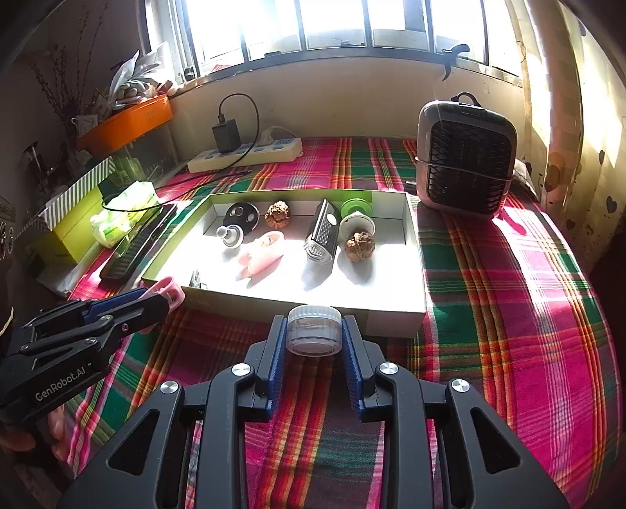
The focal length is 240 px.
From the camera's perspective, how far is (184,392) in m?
0.067

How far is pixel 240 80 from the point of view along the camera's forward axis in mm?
428

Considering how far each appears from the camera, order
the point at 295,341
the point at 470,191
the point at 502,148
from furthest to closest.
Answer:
the point at 470,191
the point at 502,148
the point at 295,341

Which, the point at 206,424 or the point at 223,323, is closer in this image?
the point at 206,424

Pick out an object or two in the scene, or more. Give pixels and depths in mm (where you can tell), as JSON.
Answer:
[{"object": "ribbed lid", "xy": [314, 314], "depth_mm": 109}, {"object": "green box", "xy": [74, 223]}, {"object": "grey fan heater", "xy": [466, 165], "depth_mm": 202}, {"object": "green spool", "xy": [354, 208], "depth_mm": 237}, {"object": "small grater", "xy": [323, 231], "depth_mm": 218}]

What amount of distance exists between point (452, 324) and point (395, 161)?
31.8 centimetres

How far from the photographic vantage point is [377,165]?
1.228 ft

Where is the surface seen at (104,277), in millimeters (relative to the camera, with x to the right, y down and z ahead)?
(-293, 22, 246)

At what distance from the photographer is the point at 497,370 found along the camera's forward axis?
0.126 meters

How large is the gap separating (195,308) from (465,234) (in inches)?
11.35

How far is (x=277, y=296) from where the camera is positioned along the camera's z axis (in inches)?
7.97

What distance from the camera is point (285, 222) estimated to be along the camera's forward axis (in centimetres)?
25.5

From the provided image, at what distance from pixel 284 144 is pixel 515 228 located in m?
0.421

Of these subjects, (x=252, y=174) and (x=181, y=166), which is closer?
(x=252, y=174)

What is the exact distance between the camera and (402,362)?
0.150 metres

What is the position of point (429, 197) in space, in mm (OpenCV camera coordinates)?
(137, -76, 250)

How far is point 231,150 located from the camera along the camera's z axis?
1.484ft

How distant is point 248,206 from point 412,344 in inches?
8.67
